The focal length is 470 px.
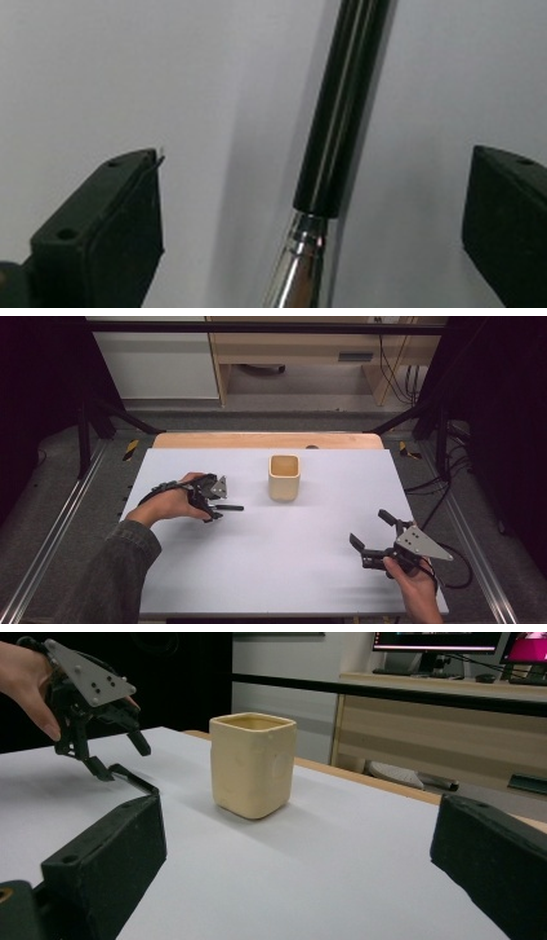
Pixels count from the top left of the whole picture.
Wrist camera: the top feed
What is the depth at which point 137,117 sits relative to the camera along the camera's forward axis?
0.462 feet

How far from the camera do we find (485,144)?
11.3 cm

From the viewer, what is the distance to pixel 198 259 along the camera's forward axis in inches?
5.30

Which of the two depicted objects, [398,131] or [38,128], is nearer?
[398,131]

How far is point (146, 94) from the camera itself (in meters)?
0.140

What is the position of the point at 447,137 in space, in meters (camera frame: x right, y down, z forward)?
(0.043, -0.004, 0.116)

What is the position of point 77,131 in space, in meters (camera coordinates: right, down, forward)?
(-0.062, -0.007, 0.147)

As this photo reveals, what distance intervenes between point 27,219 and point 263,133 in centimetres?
8.6

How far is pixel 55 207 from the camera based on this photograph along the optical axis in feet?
0.491

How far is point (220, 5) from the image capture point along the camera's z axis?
13.3 cm

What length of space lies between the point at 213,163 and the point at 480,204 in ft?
0.235

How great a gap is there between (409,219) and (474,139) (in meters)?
0.025

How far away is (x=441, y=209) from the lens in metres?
0.116

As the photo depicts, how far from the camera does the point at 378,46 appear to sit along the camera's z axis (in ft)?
0.387

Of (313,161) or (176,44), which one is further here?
(176,44)

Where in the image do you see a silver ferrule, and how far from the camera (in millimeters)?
(294, 294), 119 millimeters

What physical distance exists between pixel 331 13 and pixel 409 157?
0.042m

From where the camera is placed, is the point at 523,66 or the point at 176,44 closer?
the point at 523,66
